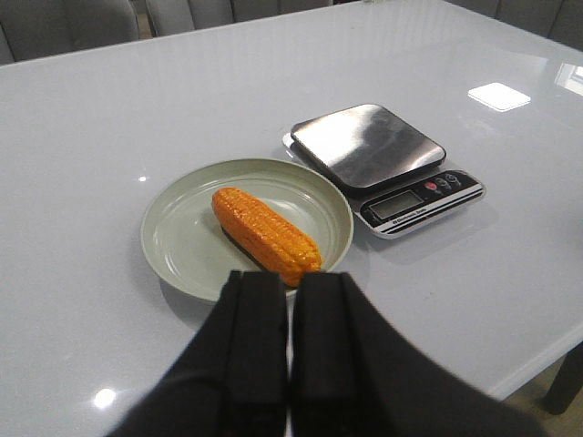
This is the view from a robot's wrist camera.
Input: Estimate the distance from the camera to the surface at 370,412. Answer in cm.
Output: ~7.1cm
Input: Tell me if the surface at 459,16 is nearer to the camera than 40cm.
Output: No
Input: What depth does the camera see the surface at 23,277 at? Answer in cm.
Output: ~40.8cm
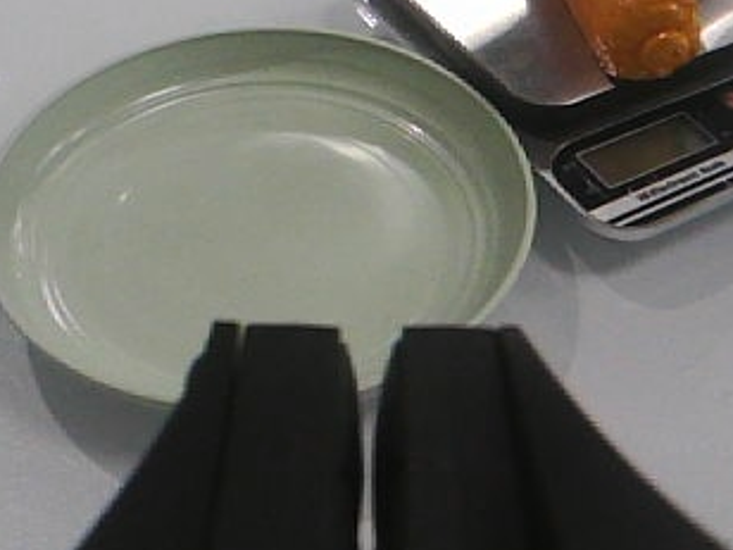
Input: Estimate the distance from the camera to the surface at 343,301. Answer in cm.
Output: ~41.2cm
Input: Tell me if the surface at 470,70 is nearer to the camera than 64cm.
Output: Yes
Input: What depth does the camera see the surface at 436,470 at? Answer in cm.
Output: ~9.5cm
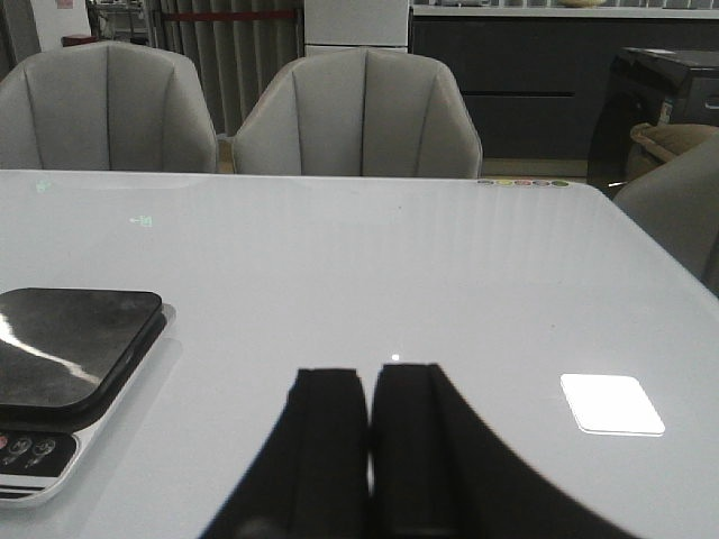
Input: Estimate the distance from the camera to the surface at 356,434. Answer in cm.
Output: ~8.7cm
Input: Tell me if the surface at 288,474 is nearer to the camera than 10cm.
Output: Yes
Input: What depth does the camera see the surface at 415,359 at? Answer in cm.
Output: ~44.5cm
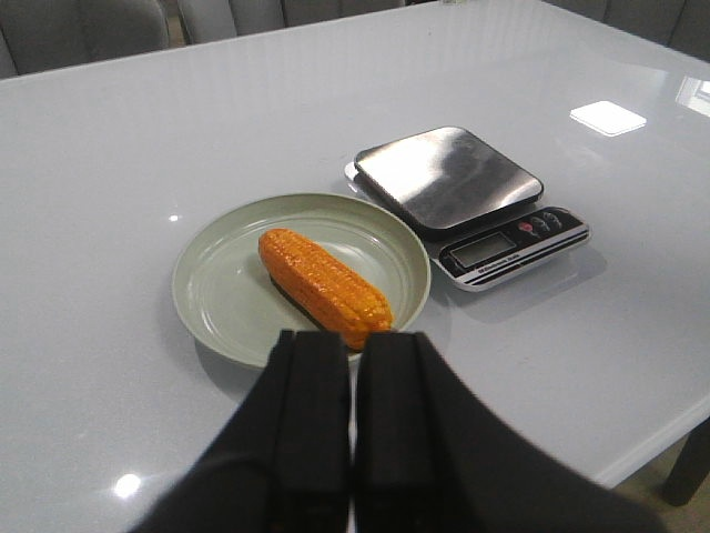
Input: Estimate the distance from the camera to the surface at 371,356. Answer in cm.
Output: ~10.4cm
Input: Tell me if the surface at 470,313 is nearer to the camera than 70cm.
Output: Yes
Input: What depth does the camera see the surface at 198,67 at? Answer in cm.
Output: ~80.0cm
